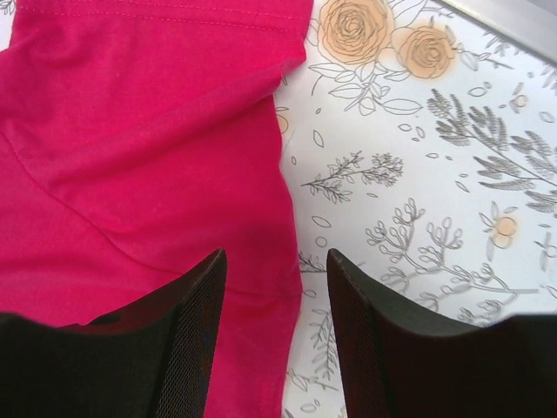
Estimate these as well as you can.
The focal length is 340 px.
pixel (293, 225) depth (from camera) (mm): 189
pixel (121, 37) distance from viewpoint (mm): 178
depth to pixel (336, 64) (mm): 182
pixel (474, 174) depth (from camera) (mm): 185
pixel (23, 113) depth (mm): 187
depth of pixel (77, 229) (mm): 193
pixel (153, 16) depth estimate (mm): 176
